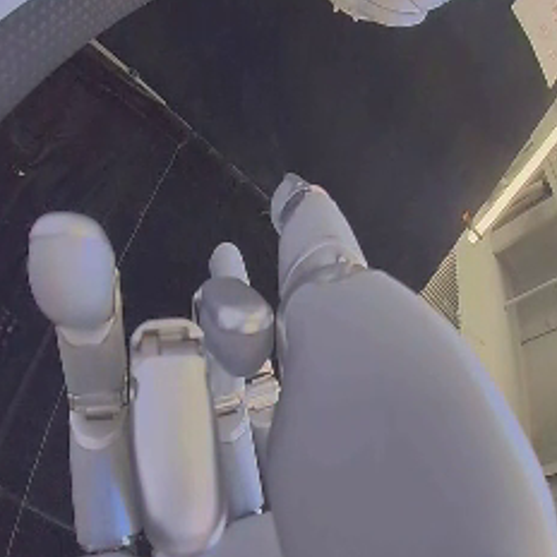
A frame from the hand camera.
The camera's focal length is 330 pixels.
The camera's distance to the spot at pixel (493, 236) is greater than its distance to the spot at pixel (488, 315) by 50 centimeters.
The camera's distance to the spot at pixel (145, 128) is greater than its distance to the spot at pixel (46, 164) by 16 centimeters.
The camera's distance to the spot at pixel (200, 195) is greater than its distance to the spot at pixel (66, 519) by 34 centimeters.
